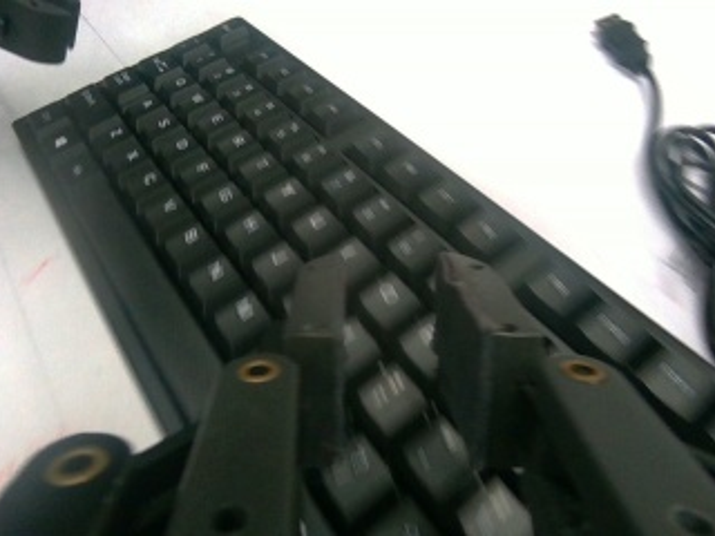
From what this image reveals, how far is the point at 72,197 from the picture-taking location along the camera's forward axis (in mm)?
186

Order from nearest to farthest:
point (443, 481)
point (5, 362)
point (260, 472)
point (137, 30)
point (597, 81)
point (260, 472) → point (443, 481) → point (5, 362) → point (597, 81) → point (137, 30)

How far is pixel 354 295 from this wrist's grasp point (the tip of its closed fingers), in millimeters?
36

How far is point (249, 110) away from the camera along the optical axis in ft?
0.67

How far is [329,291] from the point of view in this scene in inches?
3.66

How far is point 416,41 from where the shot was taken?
0.27 m

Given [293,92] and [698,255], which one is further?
[293,92]

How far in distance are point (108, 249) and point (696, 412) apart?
0.18 metres

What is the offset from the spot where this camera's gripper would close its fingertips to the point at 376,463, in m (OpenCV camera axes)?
(-0.002, 0.040, 0.007)

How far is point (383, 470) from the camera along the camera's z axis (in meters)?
0.12

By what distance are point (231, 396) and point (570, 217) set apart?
6.37 inches

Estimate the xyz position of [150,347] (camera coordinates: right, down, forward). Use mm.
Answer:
(-63, 24, 146)

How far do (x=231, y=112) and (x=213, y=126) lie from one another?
14 mm

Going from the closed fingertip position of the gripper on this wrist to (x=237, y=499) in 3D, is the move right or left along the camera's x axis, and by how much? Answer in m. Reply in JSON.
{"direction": "left", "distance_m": 0.019}

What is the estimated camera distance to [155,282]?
0.16m

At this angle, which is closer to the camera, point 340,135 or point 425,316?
point 425,316

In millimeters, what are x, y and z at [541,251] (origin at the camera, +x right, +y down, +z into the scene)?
(58, -5, 154)

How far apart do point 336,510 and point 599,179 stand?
163 millimetres

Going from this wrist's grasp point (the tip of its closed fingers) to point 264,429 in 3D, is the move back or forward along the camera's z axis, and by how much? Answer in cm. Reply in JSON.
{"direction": "back", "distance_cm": 5.2}

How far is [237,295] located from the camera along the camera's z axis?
15.2 centimetres

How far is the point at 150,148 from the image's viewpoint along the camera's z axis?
0.656 ft

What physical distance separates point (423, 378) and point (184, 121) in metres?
0.15

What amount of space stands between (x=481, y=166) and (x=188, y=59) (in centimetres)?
14.8

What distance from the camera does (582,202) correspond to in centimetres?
19.3

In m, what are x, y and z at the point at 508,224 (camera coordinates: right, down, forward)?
(0.049, -0.014, 0.159)

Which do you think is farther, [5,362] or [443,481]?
[5,362]

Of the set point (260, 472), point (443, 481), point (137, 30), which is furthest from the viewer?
point (137, 30)
